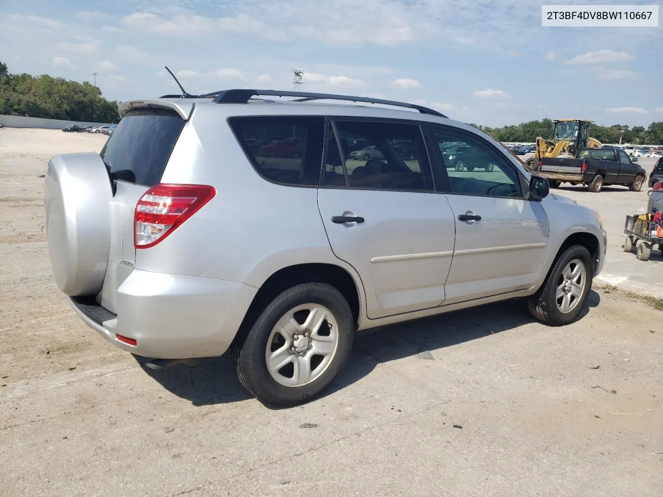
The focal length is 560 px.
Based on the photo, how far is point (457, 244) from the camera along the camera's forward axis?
13.6ft

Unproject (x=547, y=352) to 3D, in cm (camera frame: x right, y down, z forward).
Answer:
(180, 87, 465)

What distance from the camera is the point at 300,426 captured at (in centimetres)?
333

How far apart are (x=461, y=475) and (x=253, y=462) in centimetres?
109

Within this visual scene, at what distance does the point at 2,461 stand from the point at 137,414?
729mm

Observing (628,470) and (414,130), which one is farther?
(414,130)

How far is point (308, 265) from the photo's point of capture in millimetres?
3475

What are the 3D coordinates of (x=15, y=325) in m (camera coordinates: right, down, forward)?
(-2.61, 0.63, 4.61)

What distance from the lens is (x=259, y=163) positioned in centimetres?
329

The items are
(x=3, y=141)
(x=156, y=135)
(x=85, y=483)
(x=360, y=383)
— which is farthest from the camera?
(x=3, y=141)

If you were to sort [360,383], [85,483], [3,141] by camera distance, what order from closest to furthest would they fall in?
[85,483] < [360,383] < [3,141]

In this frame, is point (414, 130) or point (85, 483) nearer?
point (85, 483)

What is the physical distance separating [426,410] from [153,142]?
236cm

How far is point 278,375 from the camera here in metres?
3.44

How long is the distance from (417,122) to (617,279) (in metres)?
4.50

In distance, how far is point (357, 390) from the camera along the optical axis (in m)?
3.82

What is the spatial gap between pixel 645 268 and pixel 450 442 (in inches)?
244

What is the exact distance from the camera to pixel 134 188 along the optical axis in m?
3.15

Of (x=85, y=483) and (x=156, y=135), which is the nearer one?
(x=85, y=483)

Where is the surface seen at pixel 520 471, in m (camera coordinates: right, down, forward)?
(1.00, 1.18, 2.96)

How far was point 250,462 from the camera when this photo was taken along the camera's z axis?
295 centimetres

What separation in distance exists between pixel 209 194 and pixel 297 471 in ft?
5.03

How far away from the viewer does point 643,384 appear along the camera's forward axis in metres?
4.13
